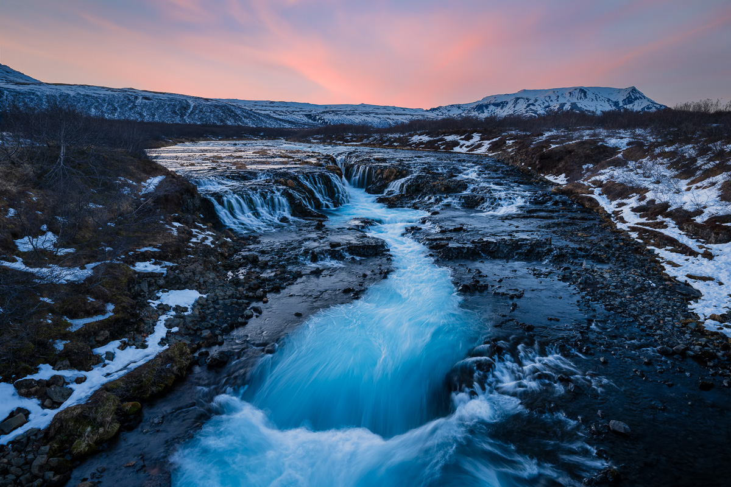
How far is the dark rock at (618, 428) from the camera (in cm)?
532.0
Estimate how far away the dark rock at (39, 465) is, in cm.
448.8
